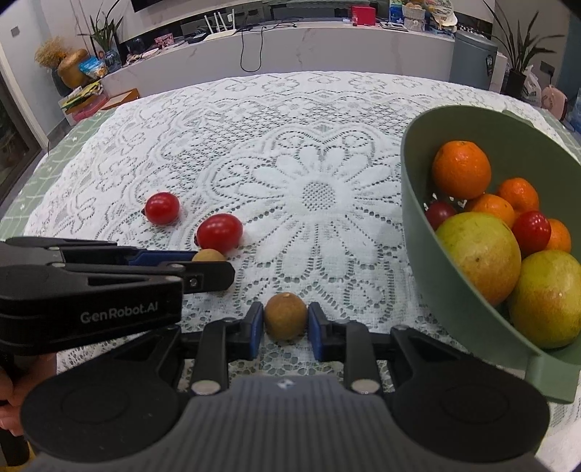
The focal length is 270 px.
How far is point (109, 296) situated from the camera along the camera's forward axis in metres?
0.079

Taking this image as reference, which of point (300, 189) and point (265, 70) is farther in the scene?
point (265, 70)

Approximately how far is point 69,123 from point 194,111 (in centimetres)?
243.9

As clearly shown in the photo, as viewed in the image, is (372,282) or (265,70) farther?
(265,70)

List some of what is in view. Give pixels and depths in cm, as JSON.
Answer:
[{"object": "green plastic bowl", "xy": [429, 269], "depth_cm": 11.3}]

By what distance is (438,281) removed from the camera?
0.350 feet

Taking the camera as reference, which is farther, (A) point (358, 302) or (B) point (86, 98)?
(B) point (86, 98)

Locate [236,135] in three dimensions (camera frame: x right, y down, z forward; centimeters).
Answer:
(-6.0, -13.2, 30.8)

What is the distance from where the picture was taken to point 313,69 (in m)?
1.373

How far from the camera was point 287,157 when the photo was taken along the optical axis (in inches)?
10.51

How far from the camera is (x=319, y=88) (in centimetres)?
36.4

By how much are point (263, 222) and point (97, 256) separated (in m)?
0.130

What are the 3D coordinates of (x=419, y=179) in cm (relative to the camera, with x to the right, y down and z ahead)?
(9.5, -4.6, 17.4)

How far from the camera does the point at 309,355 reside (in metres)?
0.156

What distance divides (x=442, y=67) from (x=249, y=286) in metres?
1.746

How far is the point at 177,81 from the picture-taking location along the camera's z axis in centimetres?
149.2

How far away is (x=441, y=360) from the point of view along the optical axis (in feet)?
0.226

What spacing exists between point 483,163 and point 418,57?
5.185ft
